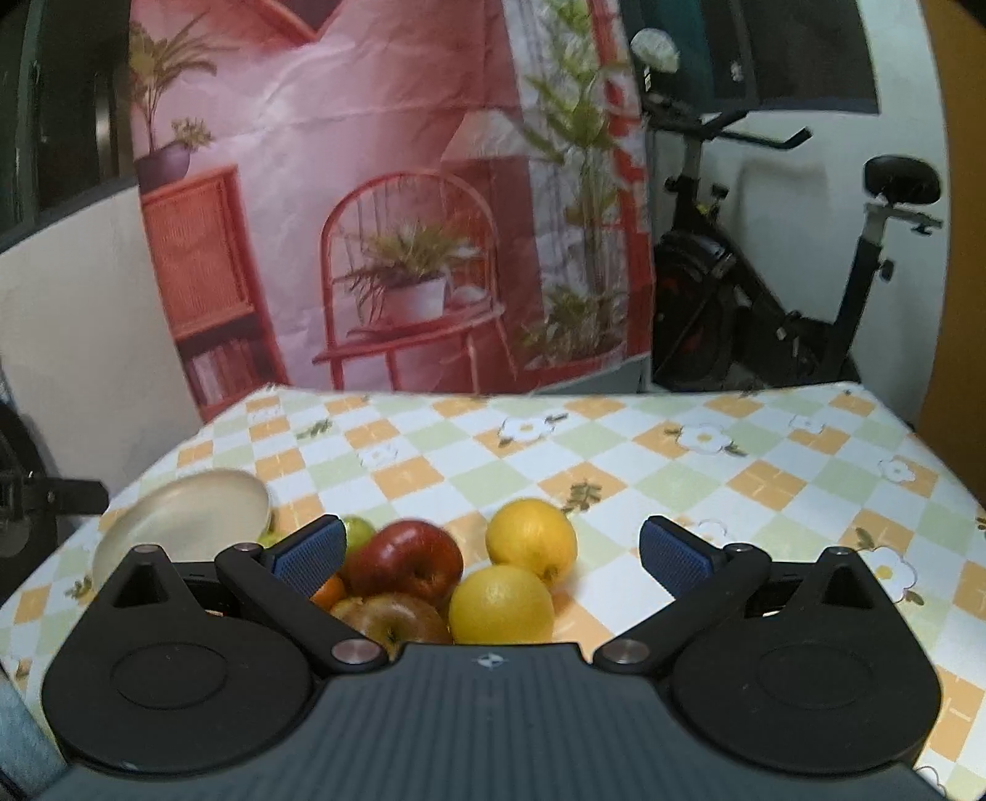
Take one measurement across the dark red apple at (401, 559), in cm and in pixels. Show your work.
Actual span ≈ 6.7 cm
Edge pixels: (354, 552), (463, 569)
Span in the image = sqrt((463 - 354)^2 + (569 - 552)^2) = 110 px
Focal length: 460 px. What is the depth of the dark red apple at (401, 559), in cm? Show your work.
Distance = focal length * actual span / span in the image = 460 * 6.7 / 110 = 28.0 cm
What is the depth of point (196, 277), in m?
0.75
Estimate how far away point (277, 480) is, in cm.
44.5
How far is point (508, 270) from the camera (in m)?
1.09
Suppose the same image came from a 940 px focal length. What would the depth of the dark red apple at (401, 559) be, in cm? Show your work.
Distance = focal length * actual span / span in the image = 940 * 6.7 / 110 = 57.3 cm
